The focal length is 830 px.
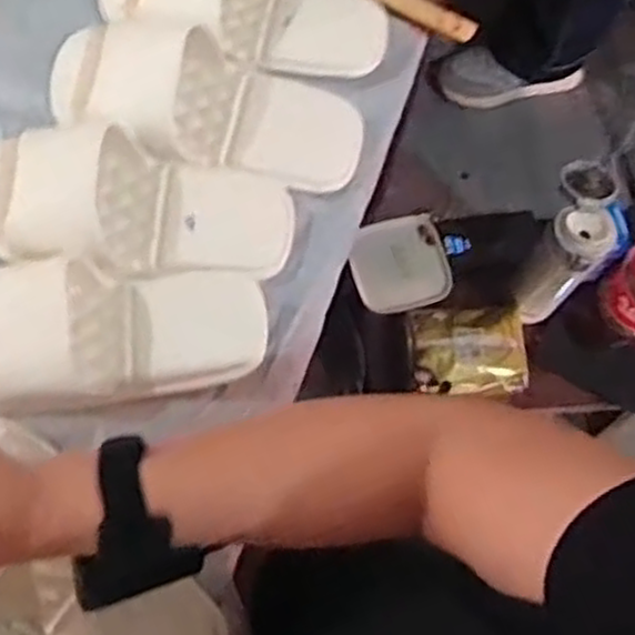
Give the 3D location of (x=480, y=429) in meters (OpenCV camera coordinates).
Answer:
(0.080, 0.055, 0.414)

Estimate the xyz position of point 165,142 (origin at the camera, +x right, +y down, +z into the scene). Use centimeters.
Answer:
(-10.8, -12.5, 58.6)

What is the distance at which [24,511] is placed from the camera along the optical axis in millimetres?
410

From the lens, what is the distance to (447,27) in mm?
654

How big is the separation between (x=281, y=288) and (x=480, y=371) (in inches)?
16.87

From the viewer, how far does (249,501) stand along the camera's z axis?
16.93 inches

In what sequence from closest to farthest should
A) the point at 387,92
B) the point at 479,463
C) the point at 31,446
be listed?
the point at 479,463 → the point at 31,446 → the point at 387,92

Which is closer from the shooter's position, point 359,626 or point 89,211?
point 89,211

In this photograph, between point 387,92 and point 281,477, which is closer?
point 281,477

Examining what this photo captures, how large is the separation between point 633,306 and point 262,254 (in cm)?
56.0

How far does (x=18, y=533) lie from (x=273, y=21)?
42.4 centimetres

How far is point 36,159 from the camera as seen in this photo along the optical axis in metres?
0.558

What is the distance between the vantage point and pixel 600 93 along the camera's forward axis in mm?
1484

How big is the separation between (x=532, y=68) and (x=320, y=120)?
853 millimetres

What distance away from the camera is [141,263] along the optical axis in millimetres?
585

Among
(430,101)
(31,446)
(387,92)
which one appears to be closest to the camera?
(31,446)

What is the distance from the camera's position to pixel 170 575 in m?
0.470

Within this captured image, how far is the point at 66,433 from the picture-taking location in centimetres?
55.8

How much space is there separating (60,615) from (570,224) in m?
0.598

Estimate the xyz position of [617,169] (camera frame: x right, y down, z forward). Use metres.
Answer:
(0.496, -0.246, 1.397)

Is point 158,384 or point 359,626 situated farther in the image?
point 359,626

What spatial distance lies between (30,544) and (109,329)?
190 mm

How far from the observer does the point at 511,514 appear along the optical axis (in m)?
0.377
